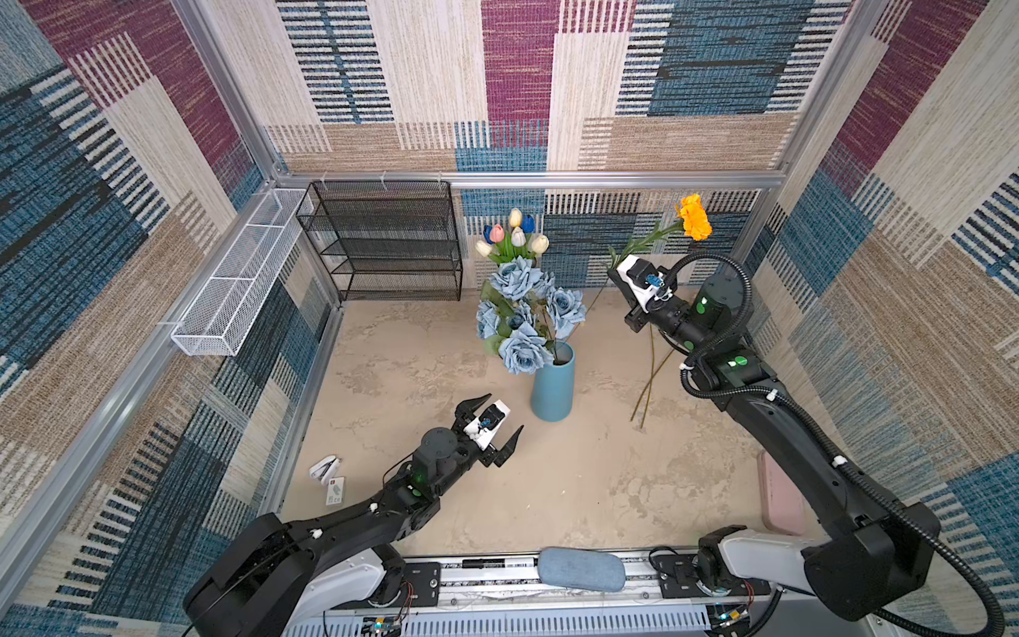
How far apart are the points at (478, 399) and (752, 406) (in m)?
0.462
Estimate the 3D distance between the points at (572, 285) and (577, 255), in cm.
11.9
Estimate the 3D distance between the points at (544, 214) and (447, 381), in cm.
51.5
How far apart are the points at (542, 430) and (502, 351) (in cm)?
36.0
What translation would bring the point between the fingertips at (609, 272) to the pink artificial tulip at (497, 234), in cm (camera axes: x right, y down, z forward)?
-20.5, -12.0, 23.4
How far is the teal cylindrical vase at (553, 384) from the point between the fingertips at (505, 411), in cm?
11.9
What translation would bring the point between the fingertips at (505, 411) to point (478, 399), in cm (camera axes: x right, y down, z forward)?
-5.1, -2.8, -3.1
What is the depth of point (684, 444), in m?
0.928
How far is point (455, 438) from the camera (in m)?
0.643
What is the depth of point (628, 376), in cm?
105.1
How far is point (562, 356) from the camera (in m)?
0.855
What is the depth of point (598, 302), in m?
0.749
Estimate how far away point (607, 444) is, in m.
0.941
